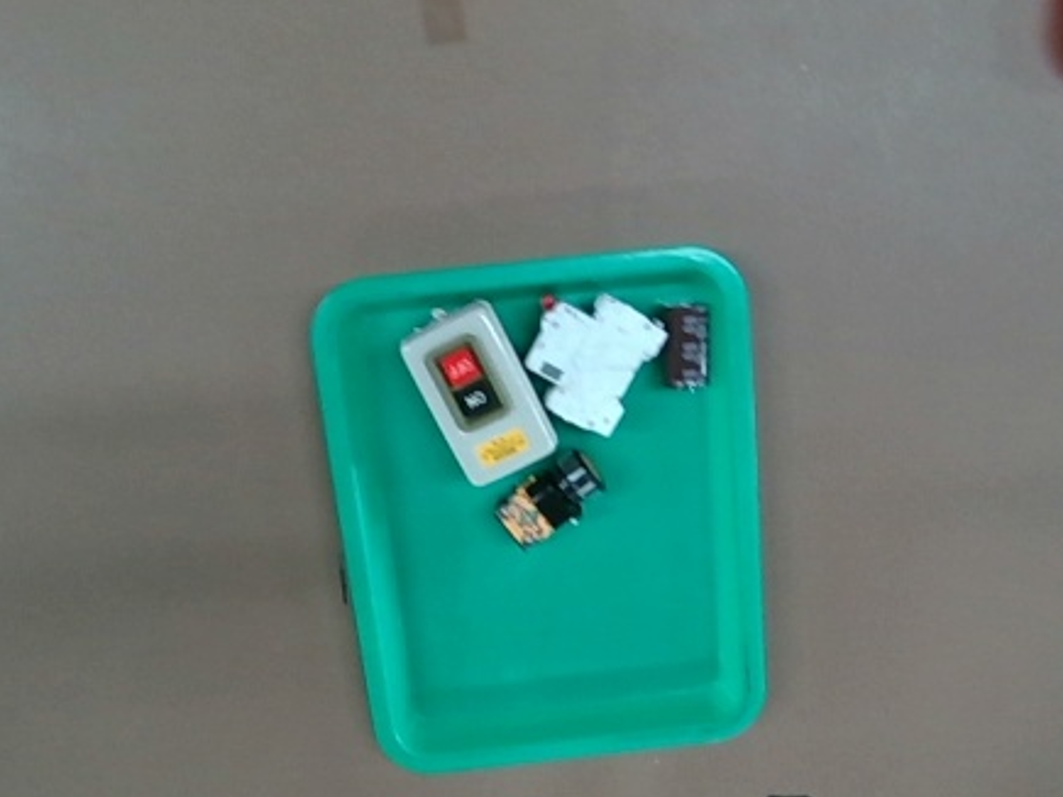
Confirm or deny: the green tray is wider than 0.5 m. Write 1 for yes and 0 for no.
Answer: 0
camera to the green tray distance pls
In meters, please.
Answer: It's 0.650 m away.
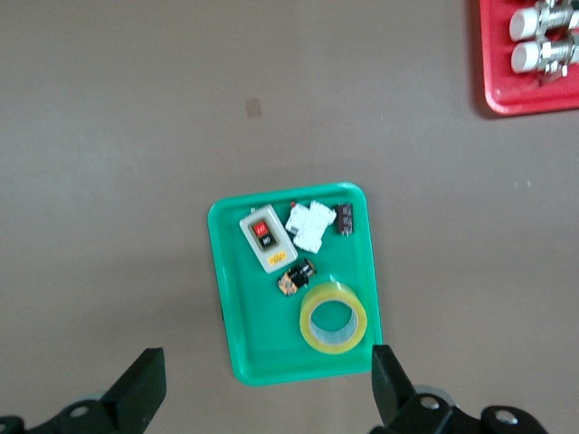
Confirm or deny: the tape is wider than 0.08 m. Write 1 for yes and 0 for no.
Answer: 1
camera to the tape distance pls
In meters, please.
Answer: It's 0.591 m away.
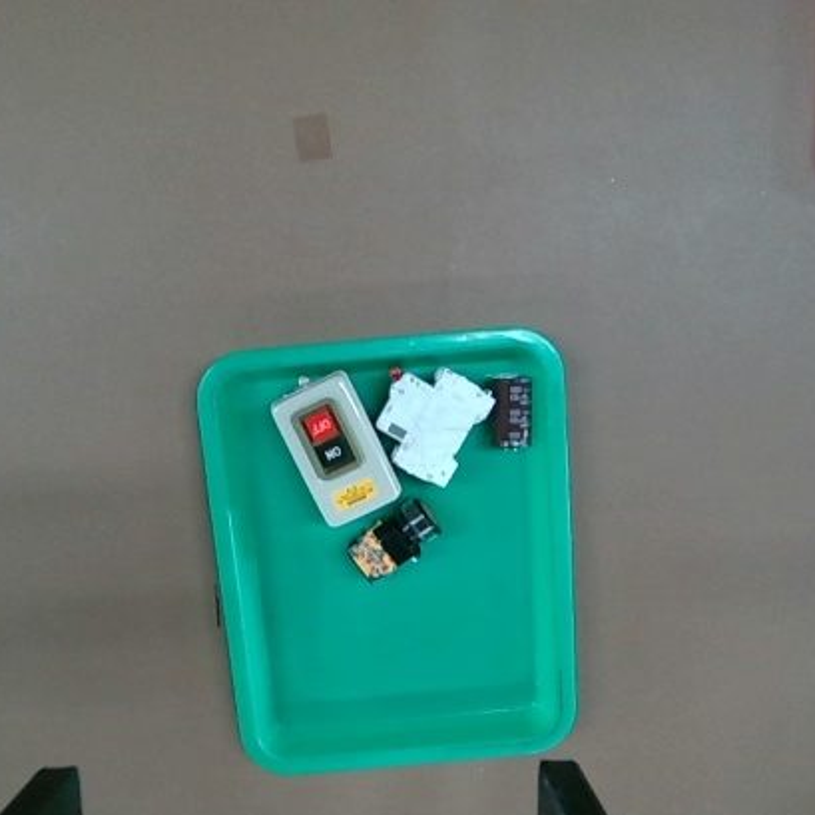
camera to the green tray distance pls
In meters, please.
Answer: It's 0.620 m away.
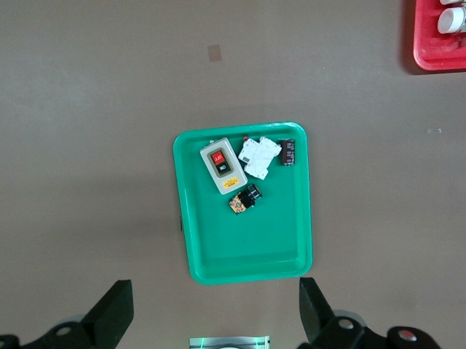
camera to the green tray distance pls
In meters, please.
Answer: It's 0.620 m away.
